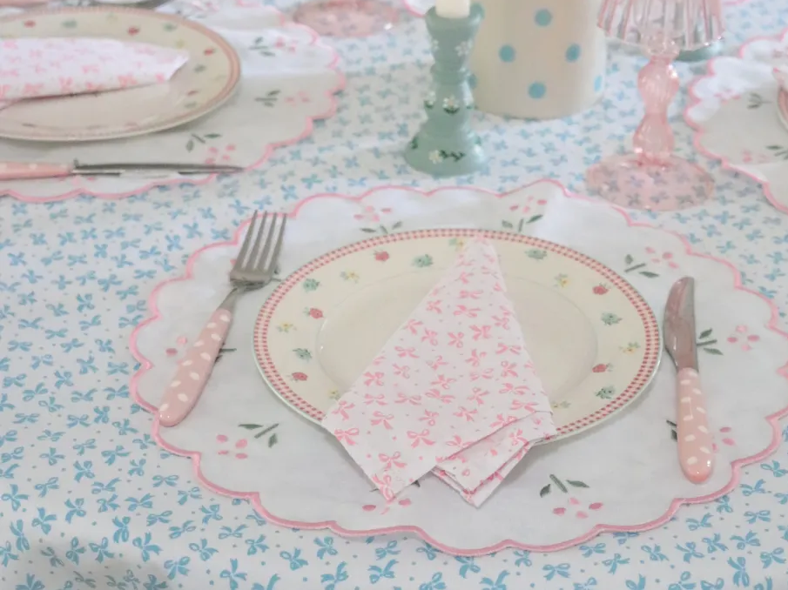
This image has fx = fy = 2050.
Along its longest axis, the floral dinner plate at (405, 266) measures 0.27 m.
Depth comparison of the pink glass lamp candle holder at (663, 29) and the pink bow print napkin at (449, 389): the farther is the pink glass lamp candle holder.
A grasp on the pink bow print napkin at (449, 389) requires a jaw opening of about 0.12 m.
The distance between the lens and the floral dinner plate at (405, 266) is 1.47 m.
